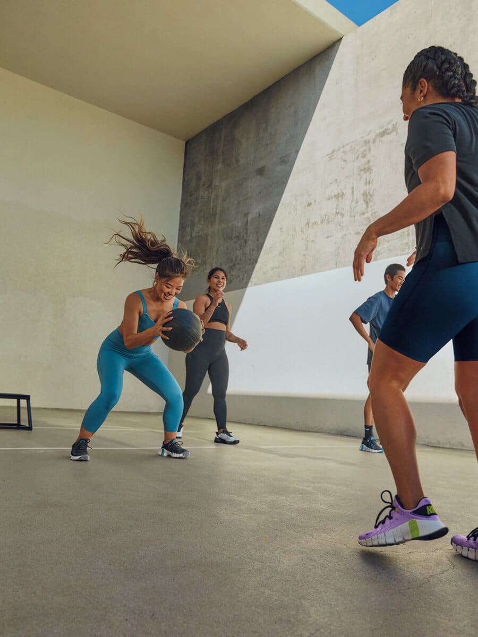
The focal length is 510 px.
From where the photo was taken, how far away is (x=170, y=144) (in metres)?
11.6

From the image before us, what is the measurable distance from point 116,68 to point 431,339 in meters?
9.58

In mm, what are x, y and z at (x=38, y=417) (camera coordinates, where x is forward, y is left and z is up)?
(6723, 2625, -1297)

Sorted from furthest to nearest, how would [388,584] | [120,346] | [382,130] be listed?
1. [382,130]
2. [120,346]
3. [388,584]

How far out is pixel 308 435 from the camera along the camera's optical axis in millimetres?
6547

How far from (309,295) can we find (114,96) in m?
5.97

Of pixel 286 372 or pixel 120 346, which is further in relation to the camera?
pixel 286 372

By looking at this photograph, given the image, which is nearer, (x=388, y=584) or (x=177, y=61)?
(x=388, y=584)

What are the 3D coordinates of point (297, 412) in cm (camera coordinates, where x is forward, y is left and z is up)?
(747, -85, -136)

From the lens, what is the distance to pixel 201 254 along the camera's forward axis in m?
10.5

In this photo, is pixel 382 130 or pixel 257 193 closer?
pixel 382 130

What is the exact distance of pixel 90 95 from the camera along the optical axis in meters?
10.2

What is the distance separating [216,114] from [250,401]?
20.0 feet

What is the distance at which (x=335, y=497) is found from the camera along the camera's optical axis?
2.30 m

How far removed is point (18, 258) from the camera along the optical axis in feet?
30.3

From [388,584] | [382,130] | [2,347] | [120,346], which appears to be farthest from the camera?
[2,347]

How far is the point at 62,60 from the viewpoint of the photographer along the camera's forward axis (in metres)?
9.22

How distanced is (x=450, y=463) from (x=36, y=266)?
7867 mm

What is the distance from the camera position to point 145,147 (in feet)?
36.6

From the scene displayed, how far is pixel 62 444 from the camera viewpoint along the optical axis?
377 centimetres

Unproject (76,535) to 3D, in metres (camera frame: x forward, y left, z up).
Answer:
(1.47, 0.47, -0.62)

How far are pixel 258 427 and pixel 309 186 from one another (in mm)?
3820

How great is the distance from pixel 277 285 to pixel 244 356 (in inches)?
53.0
